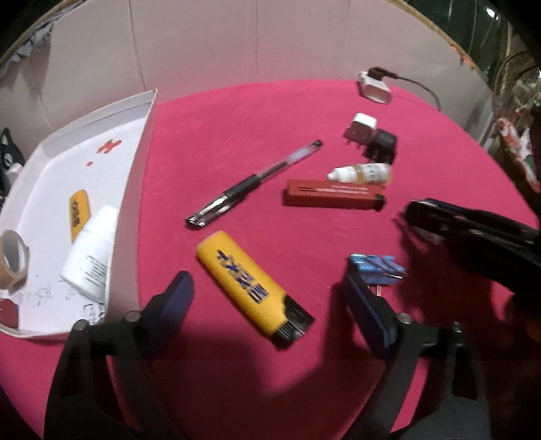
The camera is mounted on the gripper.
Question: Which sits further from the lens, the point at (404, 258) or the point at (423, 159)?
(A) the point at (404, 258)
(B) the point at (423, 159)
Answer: B

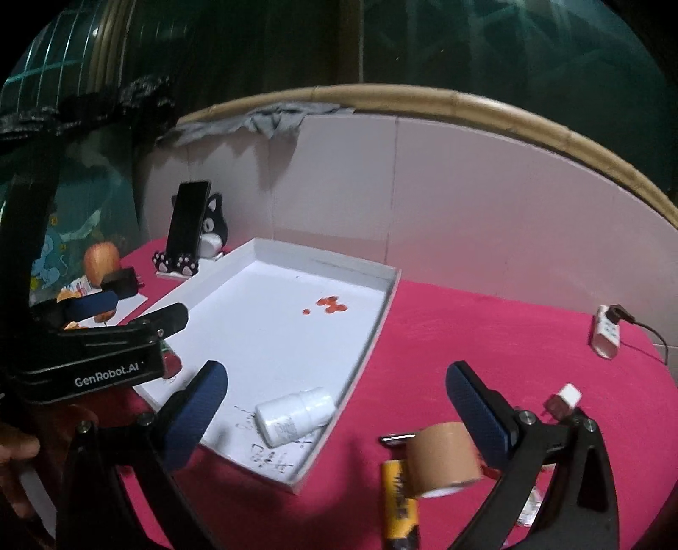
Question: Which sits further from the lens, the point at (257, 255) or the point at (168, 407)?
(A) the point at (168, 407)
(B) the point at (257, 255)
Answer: B

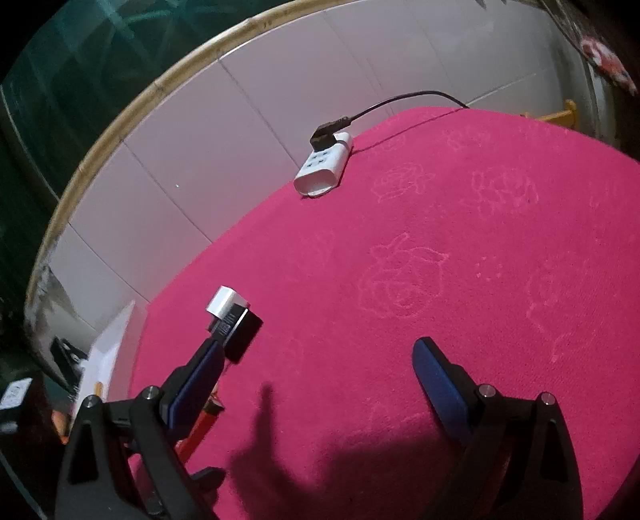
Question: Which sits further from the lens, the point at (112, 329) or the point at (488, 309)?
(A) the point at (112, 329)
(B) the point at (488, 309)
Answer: A

